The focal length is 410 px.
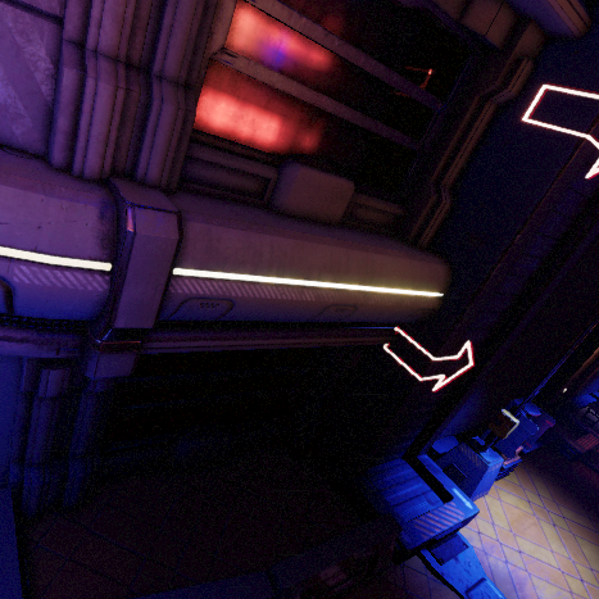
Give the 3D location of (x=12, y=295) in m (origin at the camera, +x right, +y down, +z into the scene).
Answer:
(-2.16, -0.03, 2.87)

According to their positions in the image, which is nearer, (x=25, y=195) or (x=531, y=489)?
(x=25, y=195)

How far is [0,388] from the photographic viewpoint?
4.32m

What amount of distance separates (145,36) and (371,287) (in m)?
3.61

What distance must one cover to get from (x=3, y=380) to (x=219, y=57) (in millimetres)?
4119

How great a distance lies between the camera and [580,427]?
48.0 feet

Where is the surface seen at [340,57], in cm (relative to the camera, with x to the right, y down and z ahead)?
(42, -267, 473)

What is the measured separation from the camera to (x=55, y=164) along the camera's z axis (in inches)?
125

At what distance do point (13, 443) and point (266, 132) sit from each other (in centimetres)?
473

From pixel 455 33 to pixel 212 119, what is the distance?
3328mm

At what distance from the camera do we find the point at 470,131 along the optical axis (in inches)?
239

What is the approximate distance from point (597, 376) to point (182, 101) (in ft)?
64.6

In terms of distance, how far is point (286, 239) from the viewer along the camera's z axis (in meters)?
4.32

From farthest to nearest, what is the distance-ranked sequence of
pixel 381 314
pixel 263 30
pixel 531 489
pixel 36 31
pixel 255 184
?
pixel 531 489 > pixel 381 314 > pixel 255 184 > pixel 263 30 > pixel 36 31

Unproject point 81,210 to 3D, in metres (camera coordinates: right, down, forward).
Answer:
(-1.63, -0.66, 2.93)

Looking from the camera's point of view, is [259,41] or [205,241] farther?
[259,41]

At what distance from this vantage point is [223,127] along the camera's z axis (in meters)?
4.38

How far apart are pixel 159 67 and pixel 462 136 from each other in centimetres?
442

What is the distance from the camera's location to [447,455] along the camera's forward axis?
9.57 m

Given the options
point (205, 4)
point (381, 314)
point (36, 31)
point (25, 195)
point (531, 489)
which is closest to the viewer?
point (25, 195)

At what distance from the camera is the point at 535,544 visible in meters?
9.00

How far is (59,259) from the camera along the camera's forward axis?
2925mm

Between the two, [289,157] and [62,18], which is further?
[289,157]
